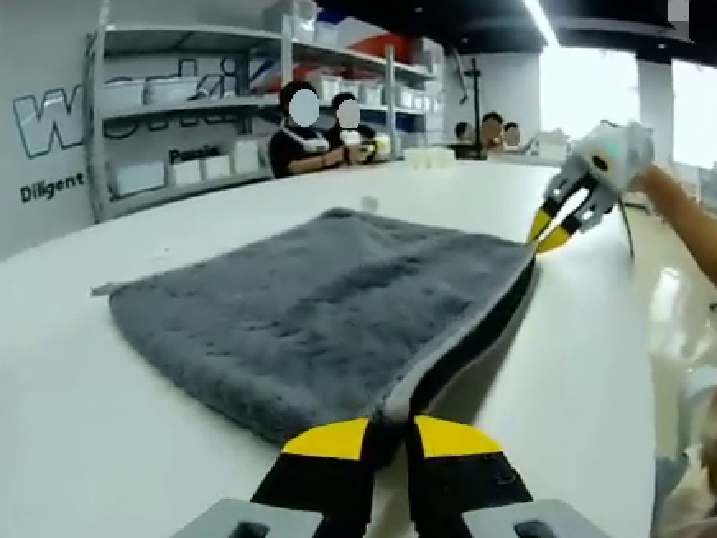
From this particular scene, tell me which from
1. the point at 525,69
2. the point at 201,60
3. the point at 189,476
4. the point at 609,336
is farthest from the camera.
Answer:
the point at 525,69

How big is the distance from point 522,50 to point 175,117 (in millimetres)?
5420

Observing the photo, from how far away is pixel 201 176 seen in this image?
238.1 cm

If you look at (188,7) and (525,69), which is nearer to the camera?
(188,7)

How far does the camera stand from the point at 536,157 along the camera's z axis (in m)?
2.898

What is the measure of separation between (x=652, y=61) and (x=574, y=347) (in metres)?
6.519

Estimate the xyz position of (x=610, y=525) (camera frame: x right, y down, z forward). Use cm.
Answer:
(10.0, 10.7, 8.4)

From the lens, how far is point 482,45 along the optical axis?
484.7cm

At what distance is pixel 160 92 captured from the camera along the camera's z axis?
196.4 cm

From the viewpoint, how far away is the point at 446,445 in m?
0.089

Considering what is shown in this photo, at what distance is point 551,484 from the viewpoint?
114mm

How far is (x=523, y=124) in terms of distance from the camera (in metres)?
5.157

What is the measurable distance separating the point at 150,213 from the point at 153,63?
2.136m

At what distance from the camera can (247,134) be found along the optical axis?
9.719ft

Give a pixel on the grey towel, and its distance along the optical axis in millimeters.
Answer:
(316,316), 250 millimeters

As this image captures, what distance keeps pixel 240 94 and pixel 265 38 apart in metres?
0.671

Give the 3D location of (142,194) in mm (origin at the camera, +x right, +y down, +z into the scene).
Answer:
(-1445, -481, 1966)

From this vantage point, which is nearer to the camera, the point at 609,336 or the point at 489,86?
the point at 609,336
